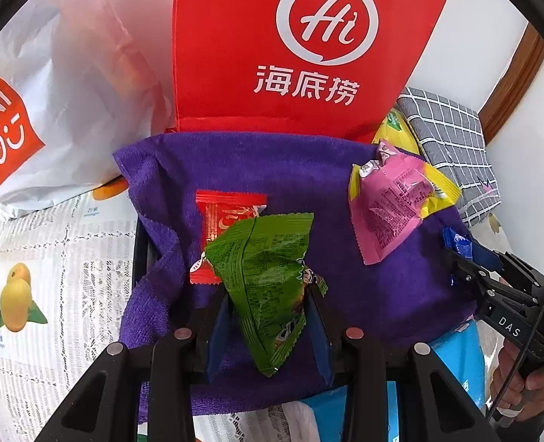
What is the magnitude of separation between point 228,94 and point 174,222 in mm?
113

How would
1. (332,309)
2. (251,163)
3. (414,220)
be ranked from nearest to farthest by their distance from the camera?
(332,309) < (414,220) < (251,163)

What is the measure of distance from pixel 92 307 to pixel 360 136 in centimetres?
30.6

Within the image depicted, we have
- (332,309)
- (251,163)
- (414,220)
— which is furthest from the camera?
(251,163)

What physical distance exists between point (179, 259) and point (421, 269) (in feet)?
0.745

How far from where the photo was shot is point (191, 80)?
151 millimetres

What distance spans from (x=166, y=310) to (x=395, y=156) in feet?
0.716

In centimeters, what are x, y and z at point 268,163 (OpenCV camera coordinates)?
(-0.3, -5.5, 21.8)

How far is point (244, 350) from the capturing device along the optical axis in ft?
0.431

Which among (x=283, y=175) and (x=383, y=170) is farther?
(x=283, y=175)

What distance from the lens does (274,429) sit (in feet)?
0.356

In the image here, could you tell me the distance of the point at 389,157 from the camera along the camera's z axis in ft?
0.612

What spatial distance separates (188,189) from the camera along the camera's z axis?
19.1cm

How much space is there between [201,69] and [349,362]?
19.9 cm

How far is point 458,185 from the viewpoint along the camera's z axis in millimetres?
259

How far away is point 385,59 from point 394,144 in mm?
133

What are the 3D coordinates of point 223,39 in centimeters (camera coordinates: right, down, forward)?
(-3.4, -13.1, 12.6)

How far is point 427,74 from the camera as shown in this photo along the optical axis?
0.285m

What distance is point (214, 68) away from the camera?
0.480 feet

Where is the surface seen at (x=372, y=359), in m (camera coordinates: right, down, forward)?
(0.033, 0.044, 0.060)

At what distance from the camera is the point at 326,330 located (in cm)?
7.8

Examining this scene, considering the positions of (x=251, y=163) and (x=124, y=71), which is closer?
(x=124, y=71)

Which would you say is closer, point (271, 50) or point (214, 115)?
point (271, 50)
